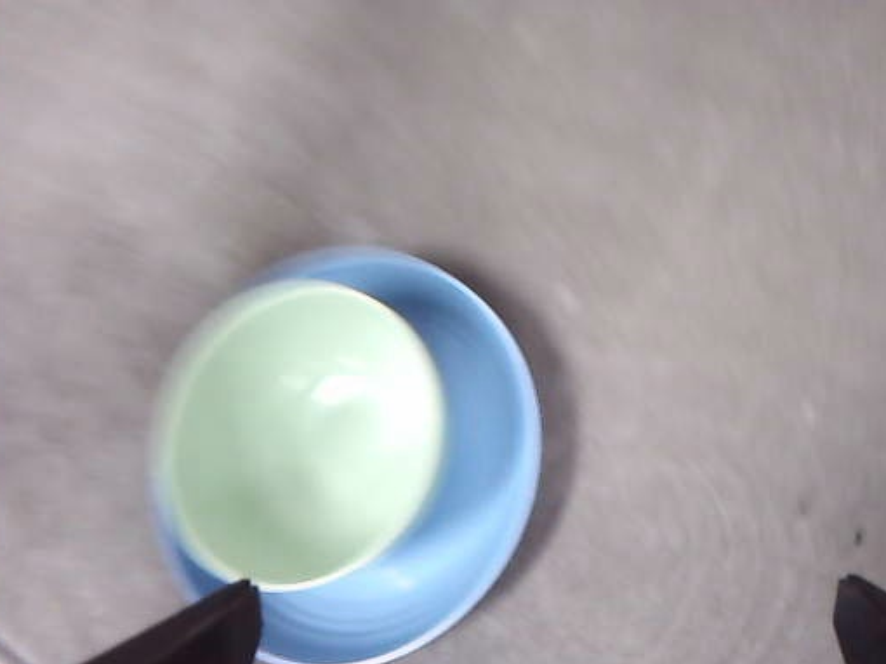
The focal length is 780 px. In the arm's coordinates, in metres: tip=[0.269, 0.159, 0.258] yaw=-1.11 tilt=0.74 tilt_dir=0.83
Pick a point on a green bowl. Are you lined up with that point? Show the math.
Green bowl: pixel (303, 437)
Going straight down, the gripper lands at: (714, 644)
Error right in the image ≈ -0.195 m
Error up in the image ≈ 0.099 m
Image right, in the arm's axes = (cos(yaw), sin(yaw)) = (cos(-1.11), sin(-1.11)) = (0.445, -0.896)
Image up, in the arm's axes = (-sin(yaw), cos(yaw)) = (0.896, 0.445)
Move = error right × image right + error up × image up = -0.195 × (0.445, -0.896) + 0.099 × (0.896, 0.445) = (0.002, 0.219) m
Target = tip + move = (0.269, 0.159) + (0.002, 0.219) = (0.271, 0.378) m
Length of the move = √(0.002² + 0.219²) = 0.219 m
Lined up (within 0.02 m)? 0.219 ≥ 0.02, so no
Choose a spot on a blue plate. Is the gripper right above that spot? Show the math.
Blue plate: pixel (490, 471)
Going straight down, the gripper lands at: (714, 644)
Error right in the image ≈ -0.098 m
Error up in the image ≈ 0.077 m
Image right, in the arm's axes = (cos(yaw), sin(yaw)) = (cos(-1.11), sin(-1.11)) = (0.445, -0.896)
Image up, in the arm's axes = (-sin(yaw), cos(yaw)) = (0.896, 0.445)
Move = error right × image right + error up × image up = -0.098 × (0.445, -0.896) + 0.077 × (0.896, 0.445) = (0.025, 0.122) m
Target = tip + move = (0.269, 0.159) + (0.025, 0.122) = (0.294, 0.281) m
Length of the move = √(0.025² + 0.122²) = 0.125 m
Lined up (within 0.02 m)? 0.125 ≥ 0.02, so no
